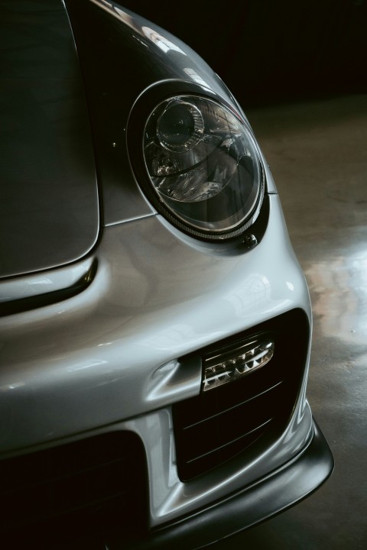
Question: Tell me the width of the round headlight housing at 196,160 in the real world.
Answer: about 20cm

Question: Measure the black mesh grille at 243,401 to the round headlight housing at 196,160, straight line.
Answer: about 41cm

